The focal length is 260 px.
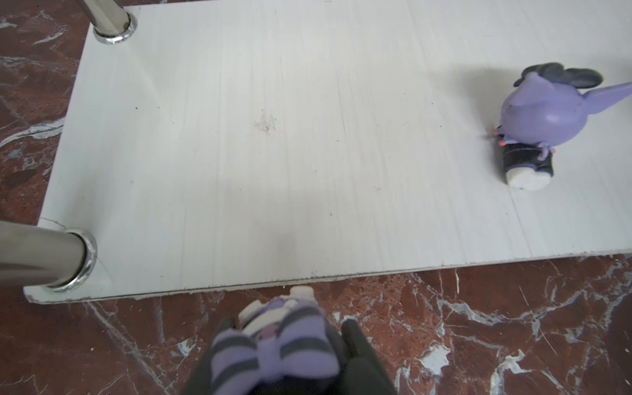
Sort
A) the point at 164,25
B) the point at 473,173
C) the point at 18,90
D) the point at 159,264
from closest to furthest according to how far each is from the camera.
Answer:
1. the point at 159,264
2. the point at 473,173
3. the point at 164,25
4. the point at 18,90

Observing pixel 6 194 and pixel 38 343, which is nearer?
pixel 38 343

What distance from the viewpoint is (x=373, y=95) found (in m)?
0.174

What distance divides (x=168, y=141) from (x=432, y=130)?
16.5cm

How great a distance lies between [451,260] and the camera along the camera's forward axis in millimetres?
146

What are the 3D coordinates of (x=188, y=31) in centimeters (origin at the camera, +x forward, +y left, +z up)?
(18.1, 9.5, 11.5)

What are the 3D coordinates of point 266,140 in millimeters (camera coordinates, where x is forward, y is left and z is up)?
(159, 32, 33)

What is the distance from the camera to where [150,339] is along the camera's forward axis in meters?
0.181

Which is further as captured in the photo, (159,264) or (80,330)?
(80,330)

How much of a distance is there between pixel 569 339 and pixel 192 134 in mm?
288

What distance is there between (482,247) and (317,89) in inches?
5.11

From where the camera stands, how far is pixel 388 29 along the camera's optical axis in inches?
7.53

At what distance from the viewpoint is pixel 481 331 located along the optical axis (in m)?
0.199

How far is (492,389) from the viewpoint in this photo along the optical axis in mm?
189

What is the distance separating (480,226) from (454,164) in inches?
1.40

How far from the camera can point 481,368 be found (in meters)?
0.192

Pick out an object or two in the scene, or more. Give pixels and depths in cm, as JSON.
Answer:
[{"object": "black-and-lilac figurine", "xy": [272, 357], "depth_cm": 6.1}]

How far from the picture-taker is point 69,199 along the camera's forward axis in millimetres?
141
